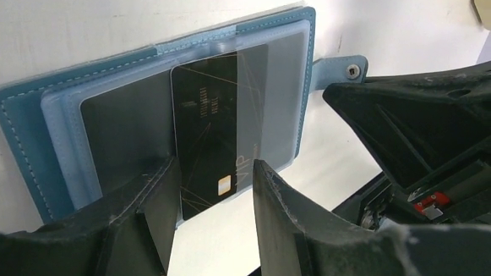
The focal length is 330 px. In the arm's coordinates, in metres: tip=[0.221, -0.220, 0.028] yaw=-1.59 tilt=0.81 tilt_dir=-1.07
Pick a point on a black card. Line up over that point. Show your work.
Black card: at (212, 106)
Going straight down, the gripper lands at: (189, 149)
Offset right in the image ≈ 0.015 m
Offset up in the image ≈ 0.018 m
Image right, in the arm's axes = (cos(yaw), sin(yaw)) = (cos(-1.59), sin(-1.59)) = (-0.019, -1.000)
Image up, in the arm's axes = (-sin(yaw), cos(yaw)) = (1.000, -0.019)
Move = offset right × image right + offset up × image up = 0.015 × (-0.019, -1.000) + 0.018 × (1.000, -0.019) = (0.018, -0.015) m
Goal = tip + move = (0.221, -0.220) + (0.018, -0.015) = (0.239, -0.235) m
Length of the move = √(0.018² + (-0.015)²) = 0.023 m
Lined up to begin with (within 0.02 m)? 0.023 ≥ 0.02, so no
